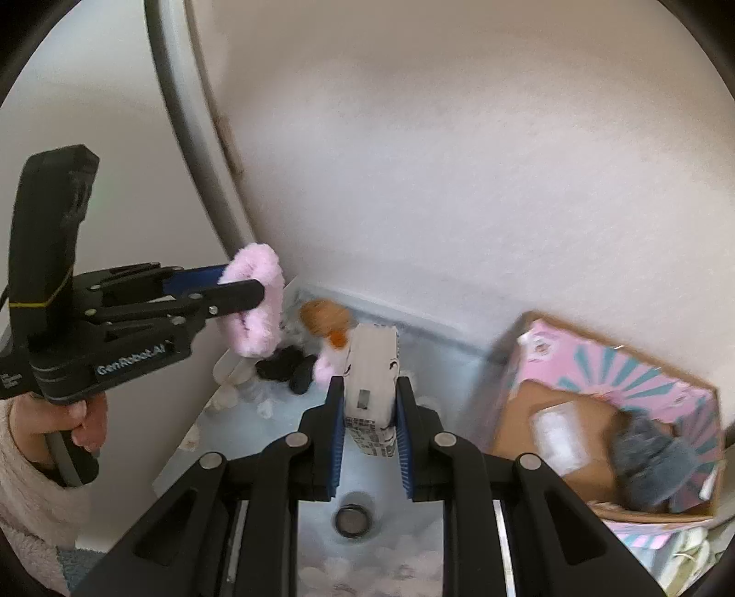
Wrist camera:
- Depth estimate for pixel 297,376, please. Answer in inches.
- Depth: 12.7 inches.
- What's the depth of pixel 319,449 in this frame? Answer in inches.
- I'd estimate 2.8 inches.
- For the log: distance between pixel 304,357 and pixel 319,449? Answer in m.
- I get 0.280 metres.
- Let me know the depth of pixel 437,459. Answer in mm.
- It's roughly 68 millimetres from the lens.
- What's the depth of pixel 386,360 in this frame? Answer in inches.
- I'd estimate 4.7 inches.
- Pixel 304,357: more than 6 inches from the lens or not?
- Yes.
